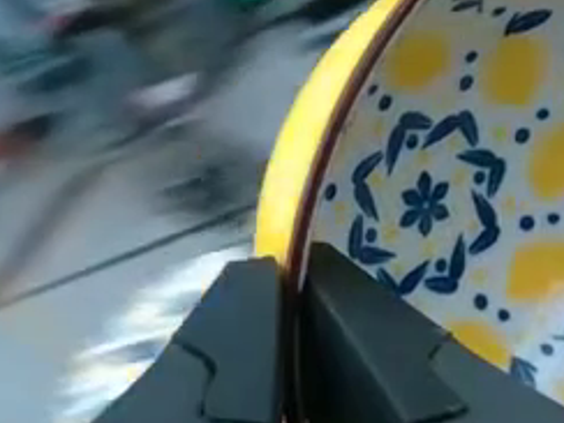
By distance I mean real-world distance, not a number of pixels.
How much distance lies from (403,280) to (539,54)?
5.2 cm

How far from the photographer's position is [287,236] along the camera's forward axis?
100mm

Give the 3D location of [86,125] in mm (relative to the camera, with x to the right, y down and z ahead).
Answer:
(-1094, -477, 4074)

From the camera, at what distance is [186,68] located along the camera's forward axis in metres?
4.002

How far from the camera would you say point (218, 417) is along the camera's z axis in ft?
0.203

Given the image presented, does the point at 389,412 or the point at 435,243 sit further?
the point at 435,243

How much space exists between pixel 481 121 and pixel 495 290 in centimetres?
3.6

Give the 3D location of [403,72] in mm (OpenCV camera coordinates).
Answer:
(22, -25, 138)

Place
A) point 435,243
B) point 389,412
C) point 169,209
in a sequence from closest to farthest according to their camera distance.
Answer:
point 389,412 → point 435,243 → point 169,209

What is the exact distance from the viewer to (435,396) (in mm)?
66

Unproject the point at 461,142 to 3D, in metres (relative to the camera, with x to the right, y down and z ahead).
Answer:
(0.035, -0.014, 0.154)

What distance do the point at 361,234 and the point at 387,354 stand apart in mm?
72

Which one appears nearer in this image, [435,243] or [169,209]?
[435,243]

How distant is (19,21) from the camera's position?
3.789 m

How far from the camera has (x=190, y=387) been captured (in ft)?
0.218

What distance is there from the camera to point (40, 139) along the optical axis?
4055mm

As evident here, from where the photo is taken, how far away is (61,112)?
4.029 metres

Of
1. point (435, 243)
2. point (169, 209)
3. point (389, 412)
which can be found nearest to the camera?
point (389, 412)

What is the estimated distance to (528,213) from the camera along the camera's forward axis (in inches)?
6.51

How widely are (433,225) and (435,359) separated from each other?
3.35 inches

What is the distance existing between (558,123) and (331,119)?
0.255ft

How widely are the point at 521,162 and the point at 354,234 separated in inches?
1.69
